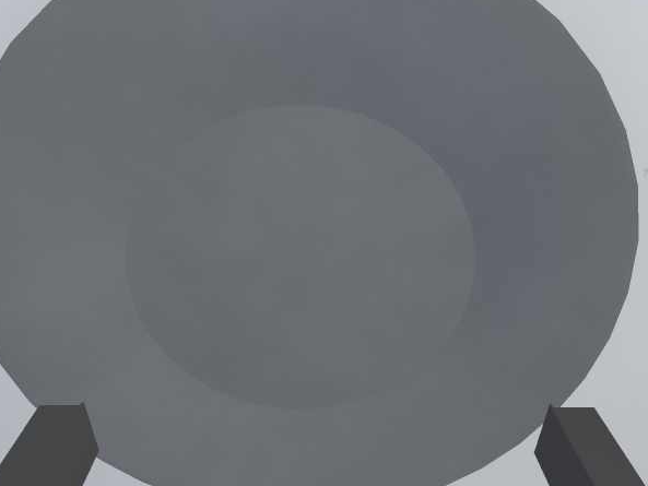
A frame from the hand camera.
the plate at (298, 232) depth estimate (cm):
17
pixel (588, 174) z-depth (cm):
15
sensor-to-pixel (165, 156) distance (cm):
16
estimated depth of pixel (637, 295) (cm):
19
viewer distance to pixel (172, 402) (cm):
20
nearer to lens (pixel (377, 436) / pixel (294, 92)):
pixel (294, 92)
